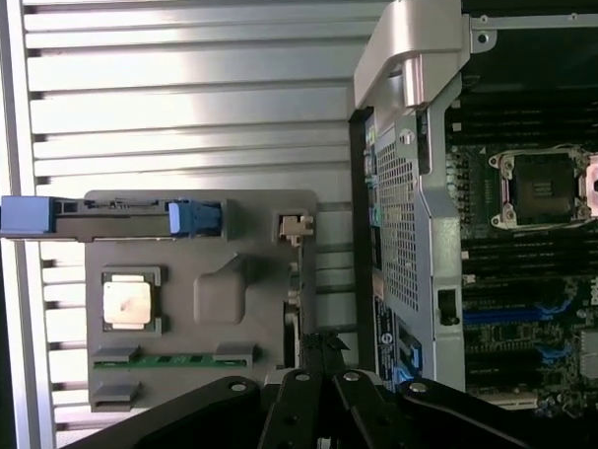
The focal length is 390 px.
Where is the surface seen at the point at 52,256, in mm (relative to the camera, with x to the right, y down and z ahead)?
(-237, 30, 372)

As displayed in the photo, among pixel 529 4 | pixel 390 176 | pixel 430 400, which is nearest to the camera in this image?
pixel 430 400

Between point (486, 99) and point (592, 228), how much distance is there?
0.160 metres

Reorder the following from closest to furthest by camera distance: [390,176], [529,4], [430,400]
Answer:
[430,400]
[529,4]
[390,176]

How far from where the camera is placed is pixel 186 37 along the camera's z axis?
1.209 ft

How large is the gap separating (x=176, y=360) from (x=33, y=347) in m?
0.150

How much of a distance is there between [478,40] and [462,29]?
1.1cm

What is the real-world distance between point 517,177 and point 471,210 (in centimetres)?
5.3

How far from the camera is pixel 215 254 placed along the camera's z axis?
369 millimetres

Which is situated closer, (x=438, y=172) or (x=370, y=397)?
(x=370, y=397)

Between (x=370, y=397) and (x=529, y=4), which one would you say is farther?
(x=529, y=4)

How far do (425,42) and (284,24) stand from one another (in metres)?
0.206

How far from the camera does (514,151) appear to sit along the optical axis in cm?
35.6

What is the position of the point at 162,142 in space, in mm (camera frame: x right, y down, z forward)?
(-131, -78, 373)

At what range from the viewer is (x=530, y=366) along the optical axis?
36.2 cm

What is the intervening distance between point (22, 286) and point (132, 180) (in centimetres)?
14.9

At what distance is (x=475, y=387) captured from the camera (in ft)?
1.186

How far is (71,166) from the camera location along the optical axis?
0.372 meters

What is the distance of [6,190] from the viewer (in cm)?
37.1

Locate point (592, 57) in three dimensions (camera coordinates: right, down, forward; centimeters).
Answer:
(21.1, -12.0, 27.5)

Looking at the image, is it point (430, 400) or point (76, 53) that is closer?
point (430, 400)

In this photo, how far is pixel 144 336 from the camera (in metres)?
0.367

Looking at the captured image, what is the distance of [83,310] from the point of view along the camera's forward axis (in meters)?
0.374
